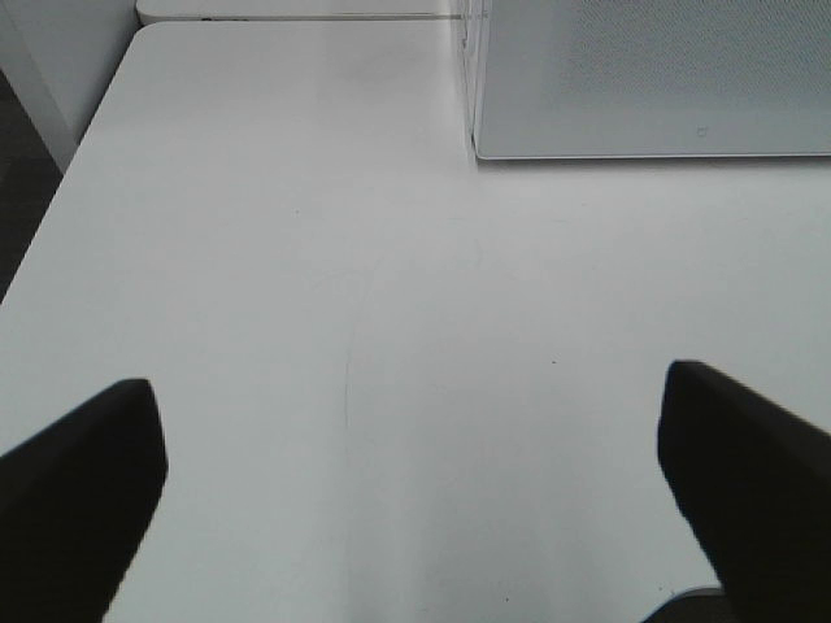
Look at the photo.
Prompt: which way to nudge the arm for the microwave at pixel (x=573, y=78), left or right
Response: right

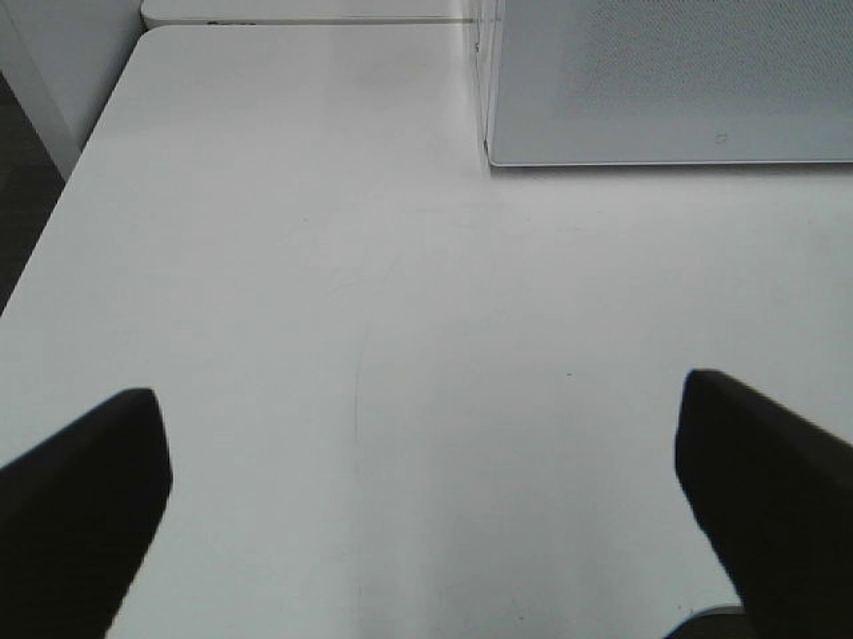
Prompt: which way to nudge the arm for the microwave at pixel (x=588, y=80), left or right
Response: right

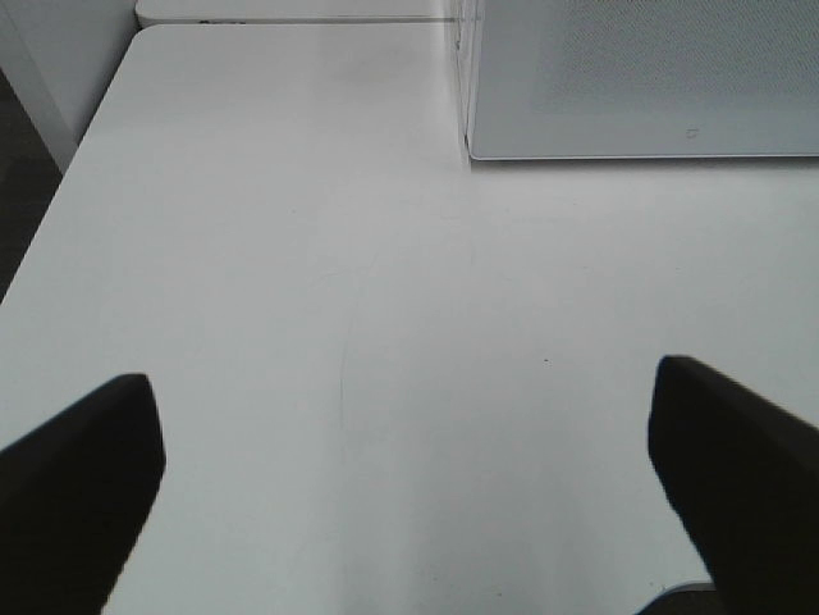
Prompt: which way to nudge the arm for the microwave at pixel (x=564, y=77), left or right
Response: right

